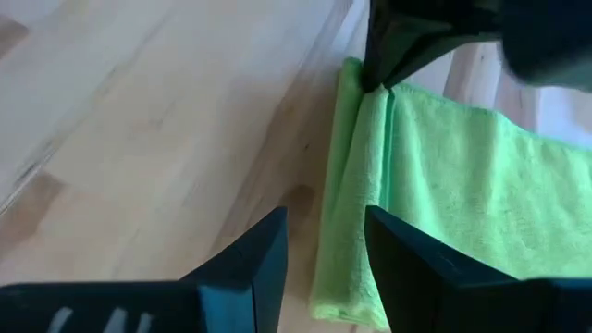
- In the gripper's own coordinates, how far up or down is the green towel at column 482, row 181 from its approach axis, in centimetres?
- down by 2.2cm
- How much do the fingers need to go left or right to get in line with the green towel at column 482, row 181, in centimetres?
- right by 10.9cm
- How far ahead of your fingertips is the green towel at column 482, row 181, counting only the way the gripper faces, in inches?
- about 3.3in
